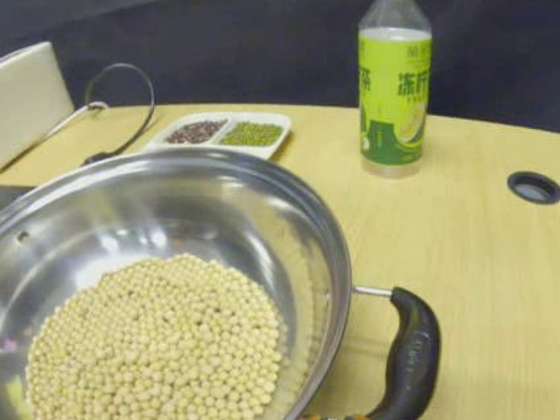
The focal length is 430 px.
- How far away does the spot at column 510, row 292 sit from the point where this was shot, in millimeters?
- Roughly 253 millimeters from the viewpoint.
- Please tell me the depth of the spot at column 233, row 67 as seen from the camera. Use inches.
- Approximately 26.7 inches.
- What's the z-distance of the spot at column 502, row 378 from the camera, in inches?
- 7.9 inches, roughly.
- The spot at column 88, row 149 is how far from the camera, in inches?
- 20.8 inches.
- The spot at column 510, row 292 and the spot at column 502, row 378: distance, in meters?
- About 0.077 meters.
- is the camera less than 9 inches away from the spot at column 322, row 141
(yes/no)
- No
